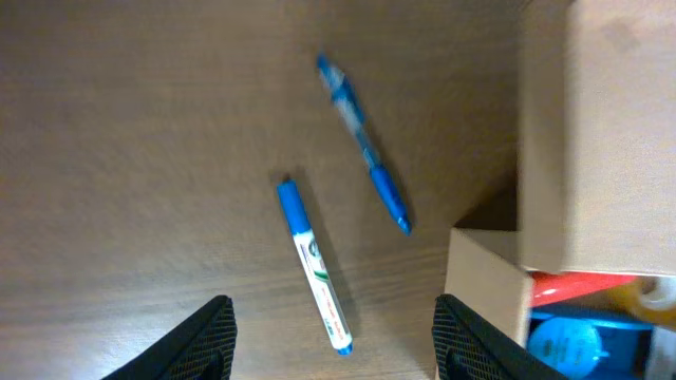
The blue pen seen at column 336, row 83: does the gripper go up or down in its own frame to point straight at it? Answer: Up.
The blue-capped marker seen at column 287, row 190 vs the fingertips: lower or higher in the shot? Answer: Higher.
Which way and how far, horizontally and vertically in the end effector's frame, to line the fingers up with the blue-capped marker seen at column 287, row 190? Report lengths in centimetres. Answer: 3.5 cm to the left, 3.5 cm down.
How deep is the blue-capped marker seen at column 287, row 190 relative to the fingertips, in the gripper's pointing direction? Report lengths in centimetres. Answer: ~14.8 cm.
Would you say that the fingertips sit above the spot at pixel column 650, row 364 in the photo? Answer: Yes.
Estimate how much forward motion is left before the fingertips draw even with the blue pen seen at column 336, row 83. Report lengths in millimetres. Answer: ~179 mm.
